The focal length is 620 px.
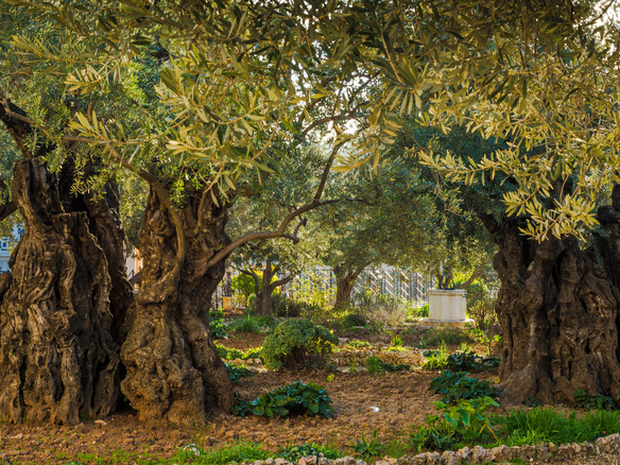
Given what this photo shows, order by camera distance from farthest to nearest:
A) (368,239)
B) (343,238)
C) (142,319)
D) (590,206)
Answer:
(343,238), (368,239), (142,319), (590,206)

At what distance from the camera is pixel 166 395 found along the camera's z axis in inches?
246

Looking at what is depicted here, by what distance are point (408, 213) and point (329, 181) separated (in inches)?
66.2

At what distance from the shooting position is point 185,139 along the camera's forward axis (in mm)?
1810

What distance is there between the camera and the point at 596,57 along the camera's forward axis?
248 centimetres

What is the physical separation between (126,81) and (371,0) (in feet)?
11.0

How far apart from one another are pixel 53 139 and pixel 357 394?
5.03m

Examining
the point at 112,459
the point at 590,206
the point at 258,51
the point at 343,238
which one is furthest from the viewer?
the point at 343,238

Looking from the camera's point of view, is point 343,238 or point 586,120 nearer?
point 586,120

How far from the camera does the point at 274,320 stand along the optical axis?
16.0 meters

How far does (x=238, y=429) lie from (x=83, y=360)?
1.78 metres

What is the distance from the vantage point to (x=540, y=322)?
26.2 ft

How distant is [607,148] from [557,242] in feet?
14.7

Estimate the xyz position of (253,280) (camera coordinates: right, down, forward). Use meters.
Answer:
(-1.81, 1.53, 19.60)

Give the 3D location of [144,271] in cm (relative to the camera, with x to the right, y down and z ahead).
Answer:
(-184, 43, 684)

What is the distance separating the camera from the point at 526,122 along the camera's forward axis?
287cm

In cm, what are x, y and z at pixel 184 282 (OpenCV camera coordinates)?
(-141, 56, 687)

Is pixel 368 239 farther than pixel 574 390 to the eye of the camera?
Yes

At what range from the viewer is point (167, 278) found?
6603 millimetres

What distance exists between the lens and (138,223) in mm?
14041

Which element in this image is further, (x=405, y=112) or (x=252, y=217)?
(x=252, y=217)

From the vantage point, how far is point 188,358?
660cm

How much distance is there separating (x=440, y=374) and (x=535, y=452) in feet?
13.2
